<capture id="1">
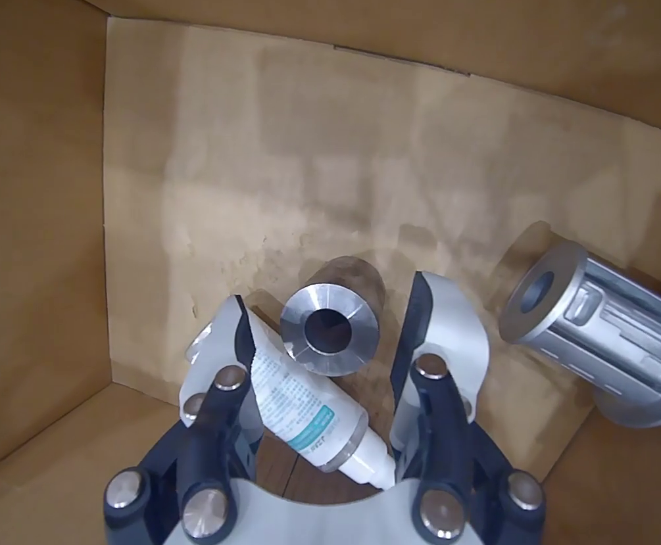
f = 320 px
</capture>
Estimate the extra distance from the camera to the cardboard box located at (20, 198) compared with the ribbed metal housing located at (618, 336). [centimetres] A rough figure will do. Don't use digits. three centimetres
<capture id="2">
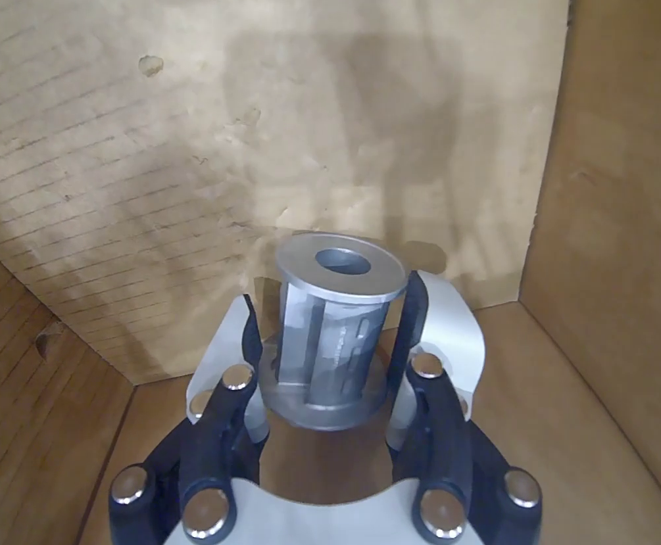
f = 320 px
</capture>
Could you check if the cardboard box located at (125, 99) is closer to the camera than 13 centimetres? yes
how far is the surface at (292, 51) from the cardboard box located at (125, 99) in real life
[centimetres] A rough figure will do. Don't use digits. five centimetres
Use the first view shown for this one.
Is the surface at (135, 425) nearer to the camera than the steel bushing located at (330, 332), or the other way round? the steel bushing located at (330, 332)
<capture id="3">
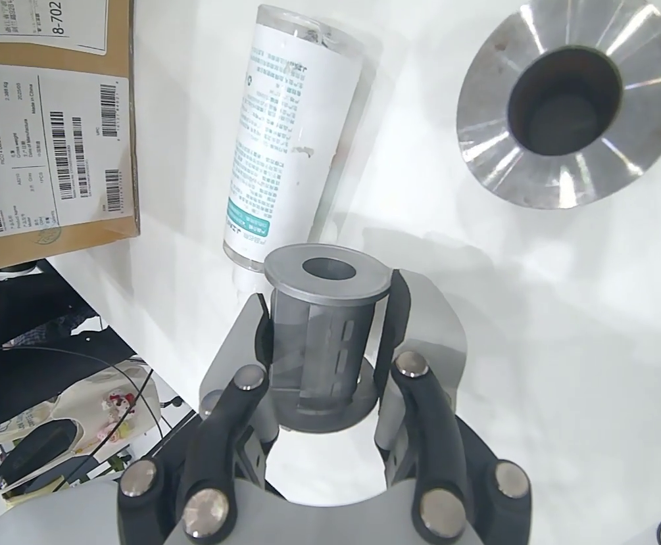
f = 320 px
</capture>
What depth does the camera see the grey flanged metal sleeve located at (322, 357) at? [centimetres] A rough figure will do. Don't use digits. eleven centimetres
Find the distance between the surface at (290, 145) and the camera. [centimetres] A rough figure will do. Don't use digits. eleven centimetres
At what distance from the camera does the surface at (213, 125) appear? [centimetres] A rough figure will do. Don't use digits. eighteen centimetres
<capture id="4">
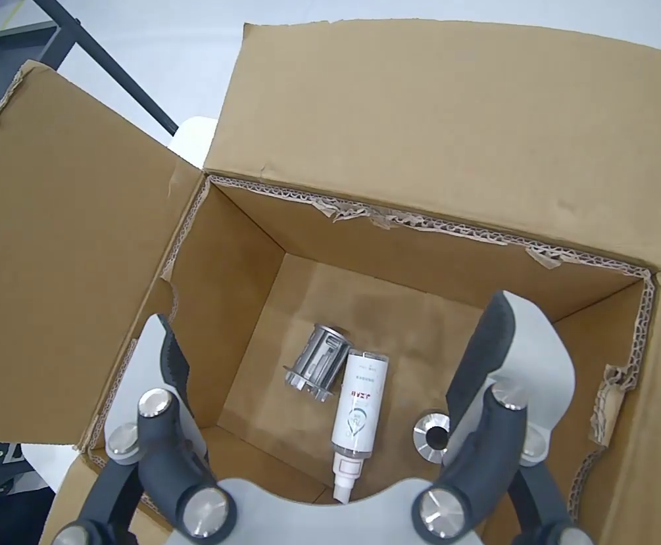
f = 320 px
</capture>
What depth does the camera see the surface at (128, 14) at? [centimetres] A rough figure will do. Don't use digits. one hundred seventy-seven centimetres
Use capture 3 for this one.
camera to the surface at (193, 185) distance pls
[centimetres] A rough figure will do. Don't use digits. twenty-one centimetres
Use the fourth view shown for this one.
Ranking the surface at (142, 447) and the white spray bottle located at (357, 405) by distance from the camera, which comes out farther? the white spray bottle located at (357, 405)
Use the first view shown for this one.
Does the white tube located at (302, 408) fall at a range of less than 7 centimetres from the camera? no
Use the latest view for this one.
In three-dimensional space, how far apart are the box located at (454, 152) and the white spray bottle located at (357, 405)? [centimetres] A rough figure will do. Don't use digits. twenty-one centimetres
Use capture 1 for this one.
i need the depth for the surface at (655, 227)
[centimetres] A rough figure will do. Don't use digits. thirteen centimetres
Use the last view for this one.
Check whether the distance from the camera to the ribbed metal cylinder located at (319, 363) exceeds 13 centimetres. yes
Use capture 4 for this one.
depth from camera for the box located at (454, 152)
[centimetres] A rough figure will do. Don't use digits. nineteen centimetres
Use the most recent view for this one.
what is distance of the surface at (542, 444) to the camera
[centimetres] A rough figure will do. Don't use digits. eight centimetres
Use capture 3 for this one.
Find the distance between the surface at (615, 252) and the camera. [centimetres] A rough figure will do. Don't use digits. nine centimetres
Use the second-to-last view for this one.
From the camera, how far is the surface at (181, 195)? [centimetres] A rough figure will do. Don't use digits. twenty-two centimetres
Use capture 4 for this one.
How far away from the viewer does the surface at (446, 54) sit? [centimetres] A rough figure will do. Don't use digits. nineteen centimetres
